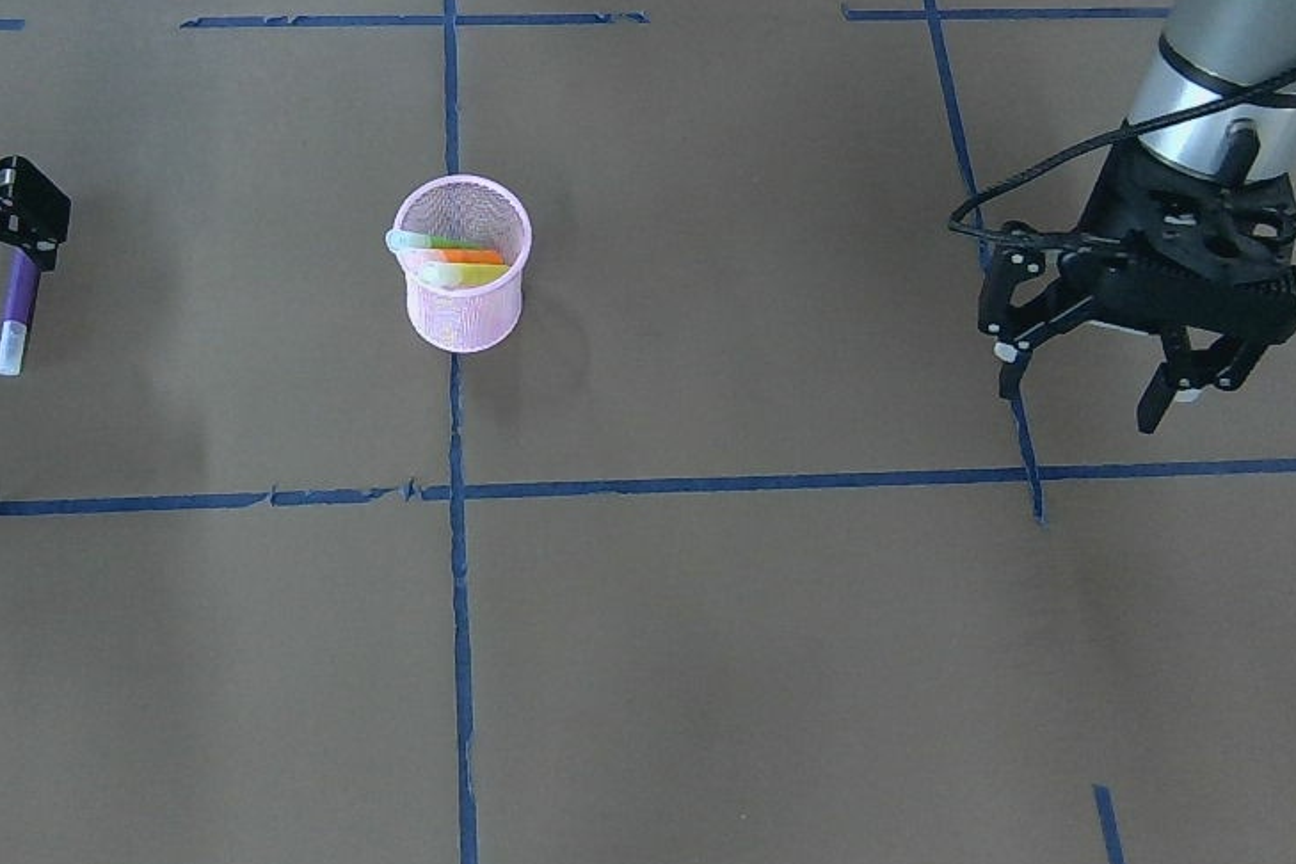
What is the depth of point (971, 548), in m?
0.836
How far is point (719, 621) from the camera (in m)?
0.807
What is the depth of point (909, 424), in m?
0.871
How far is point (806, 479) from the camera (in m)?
0.849
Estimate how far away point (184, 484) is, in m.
0.826
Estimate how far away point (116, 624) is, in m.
0.788
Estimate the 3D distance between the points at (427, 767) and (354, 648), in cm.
8.8
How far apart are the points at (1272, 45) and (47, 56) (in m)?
0.835
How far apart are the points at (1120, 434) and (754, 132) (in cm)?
34.9
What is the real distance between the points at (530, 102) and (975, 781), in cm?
57.7
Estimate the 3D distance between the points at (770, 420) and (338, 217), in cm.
35.0
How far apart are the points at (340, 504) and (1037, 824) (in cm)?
48.4
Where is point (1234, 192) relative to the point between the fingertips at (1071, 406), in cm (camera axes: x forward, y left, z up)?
-12.2, -2.4, 10.6
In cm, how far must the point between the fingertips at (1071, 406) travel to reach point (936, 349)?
19.5
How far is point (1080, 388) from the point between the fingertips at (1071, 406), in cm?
20.7
